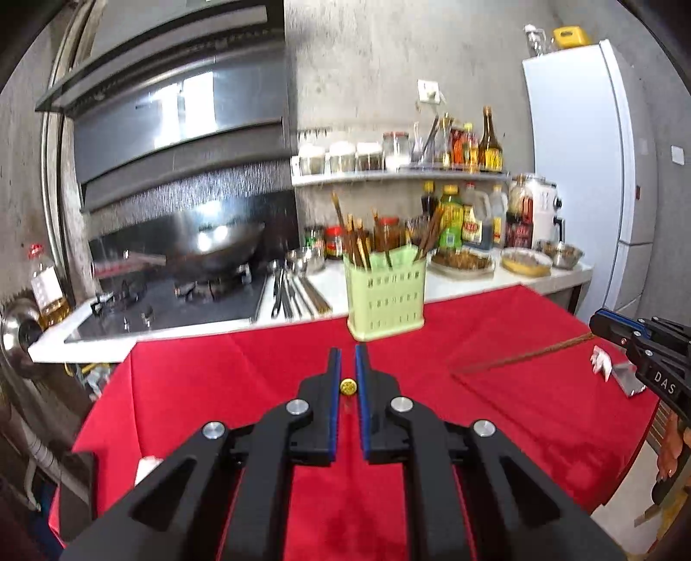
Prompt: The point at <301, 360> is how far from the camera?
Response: 430 mm

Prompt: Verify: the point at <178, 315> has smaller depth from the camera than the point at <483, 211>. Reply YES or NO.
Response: YES

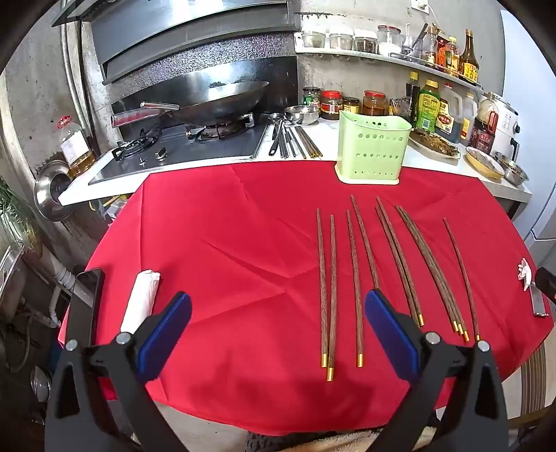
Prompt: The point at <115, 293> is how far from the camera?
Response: 269 mm

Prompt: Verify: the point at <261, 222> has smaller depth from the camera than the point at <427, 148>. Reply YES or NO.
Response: YES

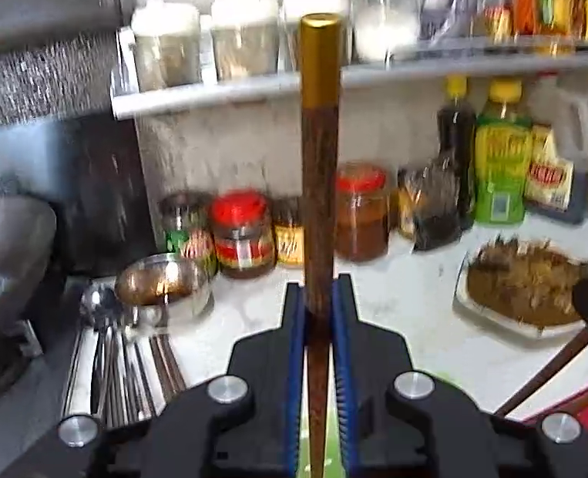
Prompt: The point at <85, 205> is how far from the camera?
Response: 652 mm

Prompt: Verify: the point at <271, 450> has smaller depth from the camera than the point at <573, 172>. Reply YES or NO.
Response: YES

